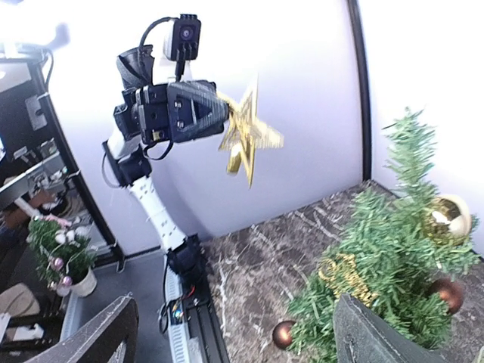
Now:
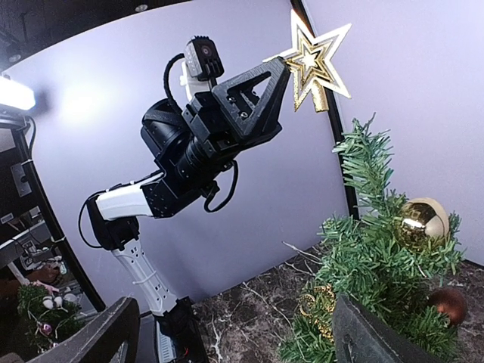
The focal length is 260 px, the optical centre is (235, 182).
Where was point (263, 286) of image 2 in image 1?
[271, 232]
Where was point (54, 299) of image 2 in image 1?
[66, 233]
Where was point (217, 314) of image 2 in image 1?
[224, 256]
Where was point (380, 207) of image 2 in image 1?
[413, 195]
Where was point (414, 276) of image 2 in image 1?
[430, 265]
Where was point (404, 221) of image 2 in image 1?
[432, 213]
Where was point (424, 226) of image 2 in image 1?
[449, 222]
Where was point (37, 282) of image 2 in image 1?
[49, 216]
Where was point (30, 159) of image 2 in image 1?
[47, 92]
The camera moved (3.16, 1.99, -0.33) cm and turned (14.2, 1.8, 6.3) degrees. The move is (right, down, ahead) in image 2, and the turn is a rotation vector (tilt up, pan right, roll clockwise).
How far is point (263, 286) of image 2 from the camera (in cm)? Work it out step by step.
In image 1: (271, 232)
Lens distortion: too large to triangulate
Estimated depth ≈ 77.2 cm
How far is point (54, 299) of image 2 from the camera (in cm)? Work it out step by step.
In image 1: (66, 233)
Lens distortion: too large to triangulate
Estimated depth ≈ 56.5 cm
